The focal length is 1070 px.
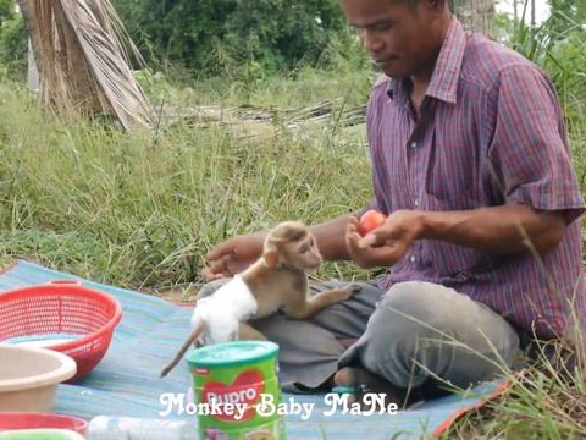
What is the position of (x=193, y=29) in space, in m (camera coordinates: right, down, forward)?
(-1.79, -3.41, 19.24)

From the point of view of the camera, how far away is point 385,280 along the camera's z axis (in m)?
3.57

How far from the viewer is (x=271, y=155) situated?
6038mm

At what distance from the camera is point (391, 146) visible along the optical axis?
330 cm

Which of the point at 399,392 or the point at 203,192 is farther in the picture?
the point at 203,192

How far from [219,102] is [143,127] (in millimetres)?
564

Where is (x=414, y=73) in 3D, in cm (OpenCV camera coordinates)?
(36, -43, 315)

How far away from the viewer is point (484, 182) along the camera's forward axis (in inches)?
119

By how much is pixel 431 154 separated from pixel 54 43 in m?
4.78

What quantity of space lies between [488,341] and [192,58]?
16.9m

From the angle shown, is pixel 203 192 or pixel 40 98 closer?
pixel 203 192

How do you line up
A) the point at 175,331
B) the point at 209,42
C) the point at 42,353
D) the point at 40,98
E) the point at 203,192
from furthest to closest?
the point at 209,42 → the point at 40,98 → the point at 203,192 → the point at 175,331 → the point at 42,353

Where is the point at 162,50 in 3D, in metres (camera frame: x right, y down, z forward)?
(-2.35, -3.06, 19.38)

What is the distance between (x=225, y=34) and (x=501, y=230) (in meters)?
16.5

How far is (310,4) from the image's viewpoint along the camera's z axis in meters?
20.1

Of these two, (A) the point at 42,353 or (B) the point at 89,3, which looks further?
(B) the point at 89,3

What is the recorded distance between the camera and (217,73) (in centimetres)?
948

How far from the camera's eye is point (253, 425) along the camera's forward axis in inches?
86.3

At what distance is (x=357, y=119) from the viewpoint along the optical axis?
692 cm

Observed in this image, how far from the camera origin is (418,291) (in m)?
2.86

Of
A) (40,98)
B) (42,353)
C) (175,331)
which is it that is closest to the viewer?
(42,353)

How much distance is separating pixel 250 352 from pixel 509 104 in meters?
1.11

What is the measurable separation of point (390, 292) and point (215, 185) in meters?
2.74
